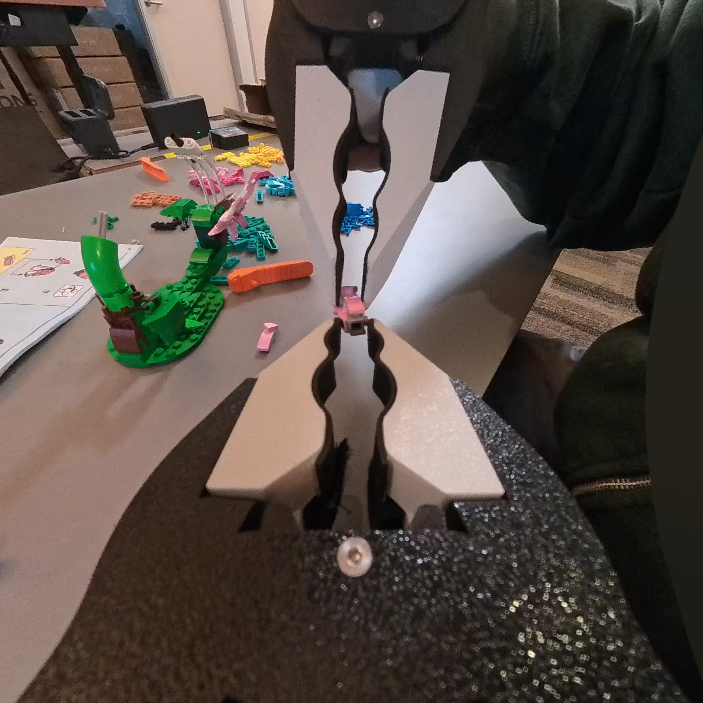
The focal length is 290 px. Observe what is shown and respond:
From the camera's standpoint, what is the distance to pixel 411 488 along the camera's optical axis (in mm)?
68

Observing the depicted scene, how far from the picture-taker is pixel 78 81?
1.403m

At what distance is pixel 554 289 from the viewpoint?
4.884ft

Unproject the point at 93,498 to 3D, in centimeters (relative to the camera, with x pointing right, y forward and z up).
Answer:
(-12.3, 14.1, -7.0)

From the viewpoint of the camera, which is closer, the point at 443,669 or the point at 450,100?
the point at 443,669

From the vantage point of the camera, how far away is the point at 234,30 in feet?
11.137

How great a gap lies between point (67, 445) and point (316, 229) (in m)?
0.174

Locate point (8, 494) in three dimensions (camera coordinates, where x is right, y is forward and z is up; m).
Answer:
(-0.164, 0.141, -0.068)

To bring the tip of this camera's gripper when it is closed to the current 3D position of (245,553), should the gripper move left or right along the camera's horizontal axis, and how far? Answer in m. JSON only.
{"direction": "left", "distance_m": 0.018}

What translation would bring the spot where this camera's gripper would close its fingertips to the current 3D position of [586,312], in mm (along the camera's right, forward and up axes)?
(1096, 1224, 167)

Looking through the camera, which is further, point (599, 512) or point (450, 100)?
point (599, 512)

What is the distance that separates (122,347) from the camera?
18.6cm

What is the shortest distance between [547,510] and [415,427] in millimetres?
32

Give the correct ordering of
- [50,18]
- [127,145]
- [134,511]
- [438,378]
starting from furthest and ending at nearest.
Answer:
[50,18]
[127,145]
[438,378]
[134,511]

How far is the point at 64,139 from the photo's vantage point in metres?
2.756

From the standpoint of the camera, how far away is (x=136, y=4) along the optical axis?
8.928ft

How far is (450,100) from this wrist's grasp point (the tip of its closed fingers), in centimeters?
10.3

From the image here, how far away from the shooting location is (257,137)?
1.935 ft

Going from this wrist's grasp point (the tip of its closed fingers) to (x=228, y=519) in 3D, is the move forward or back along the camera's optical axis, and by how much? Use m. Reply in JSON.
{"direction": "back", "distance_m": 0.094}

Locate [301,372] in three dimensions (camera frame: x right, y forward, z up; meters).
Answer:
(-0.016, 0.098, -0.007)

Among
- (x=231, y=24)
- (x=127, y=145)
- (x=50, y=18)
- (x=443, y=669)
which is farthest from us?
(x=231, y=24)

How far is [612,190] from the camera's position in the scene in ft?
0.791

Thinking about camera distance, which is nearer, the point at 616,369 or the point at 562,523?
the point at 562,523

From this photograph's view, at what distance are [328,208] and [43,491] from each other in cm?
19.2

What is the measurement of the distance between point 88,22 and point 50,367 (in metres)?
4.421

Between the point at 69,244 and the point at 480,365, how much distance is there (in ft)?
1.294

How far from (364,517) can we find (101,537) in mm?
117
